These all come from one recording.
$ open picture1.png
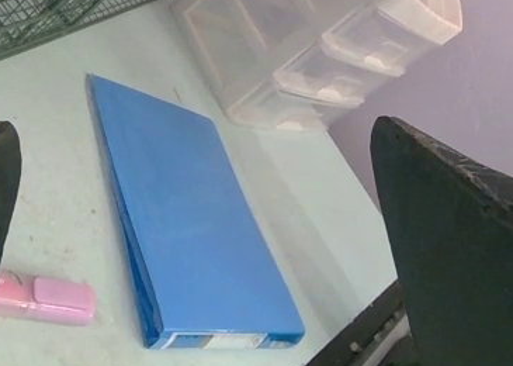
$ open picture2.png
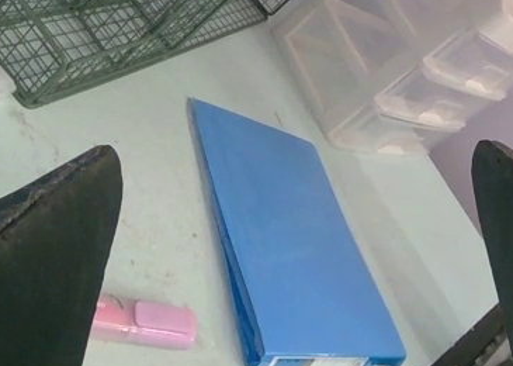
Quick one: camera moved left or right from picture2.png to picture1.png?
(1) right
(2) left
1
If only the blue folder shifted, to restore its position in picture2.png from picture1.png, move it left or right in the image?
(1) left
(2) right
2
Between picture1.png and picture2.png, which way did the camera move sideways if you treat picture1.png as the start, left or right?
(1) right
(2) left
2
